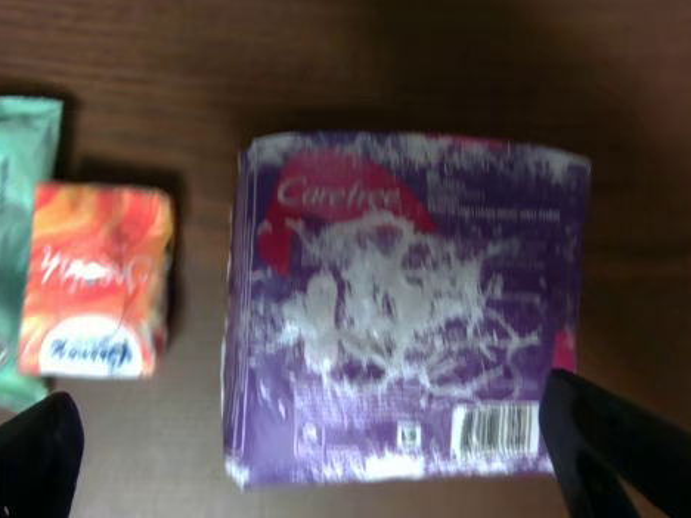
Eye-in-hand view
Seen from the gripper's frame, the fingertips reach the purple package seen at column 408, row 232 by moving 3.7 cm right, 1.1 cm up and 7.5 cm forward.
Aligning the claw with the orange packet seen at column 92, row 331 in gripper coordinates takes 7.5 cm left and 2.9 cm down.
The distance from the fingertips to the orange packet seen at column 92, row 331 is 11.0 cm.
